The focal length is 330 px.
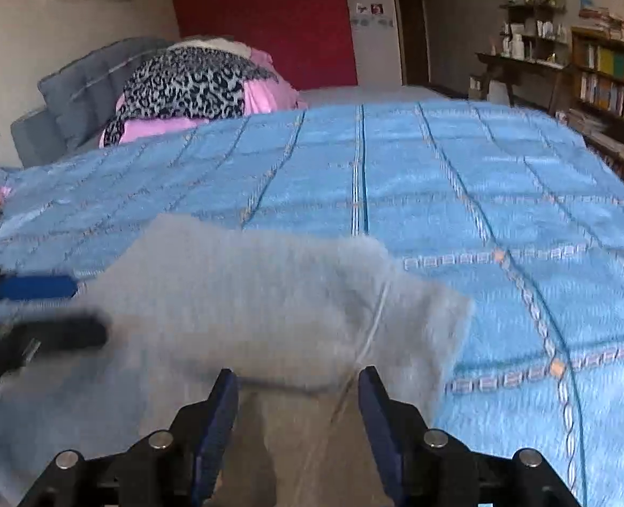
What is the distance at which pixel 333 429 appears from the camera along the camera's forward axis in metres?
0.11

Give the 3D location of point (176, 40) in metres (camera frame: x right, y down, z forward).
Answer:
(-1.423, -2.385, 2.836)

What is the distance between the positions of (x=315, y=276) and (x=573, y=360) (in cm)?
17.3

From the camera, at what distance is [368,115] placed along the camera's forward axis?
2.206 feet

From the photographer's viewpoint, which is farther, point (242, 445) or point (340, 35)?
point (340, 35)

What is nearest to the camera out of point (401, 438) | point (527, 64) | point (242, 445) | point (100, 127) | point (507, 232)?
point (401, 438)

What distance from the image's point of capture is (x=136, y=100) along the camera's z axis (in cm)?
108.1

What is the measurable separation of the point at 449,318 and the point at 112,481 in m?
0.13

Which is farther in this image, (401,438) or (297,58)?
(297,58)

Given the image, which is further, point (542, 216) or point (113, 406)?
point (542, 216)

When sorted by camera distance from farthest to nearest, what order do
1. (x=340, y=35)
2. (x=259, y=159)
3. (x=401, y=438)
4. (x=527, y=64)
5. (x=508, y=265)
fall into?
1. (x=340, y=35)
2. (x=527, y=64)
3. (x=259, y=159)
4. (x=508, y=265)
5. (x=401, y=438)

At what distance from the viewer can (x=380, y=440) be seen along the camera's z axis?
7.9cm

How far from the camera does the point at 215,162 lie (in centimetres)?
59.8

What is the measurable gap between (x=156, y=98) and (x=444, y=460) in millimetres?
1348

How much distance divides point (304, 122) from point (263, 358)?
24.84 inches

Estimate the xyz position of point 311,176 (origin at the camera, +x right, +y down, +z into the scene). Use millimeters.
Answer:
(0, -111, 466)

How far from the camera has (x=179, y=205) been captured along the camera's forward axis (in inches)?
17.42

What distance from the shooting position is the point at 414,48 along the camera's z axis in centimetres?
479.8

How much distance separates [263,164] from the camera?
0.54 metres

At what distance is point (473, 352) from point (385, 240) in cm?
15.3

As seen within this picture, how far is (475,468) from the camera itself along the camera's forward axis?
0.06 metres

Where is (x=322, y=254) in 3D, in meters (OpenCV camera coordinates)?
(0.006, 0.000, 0.179)

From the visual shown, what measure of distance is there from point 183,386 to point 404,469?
0.374 ft
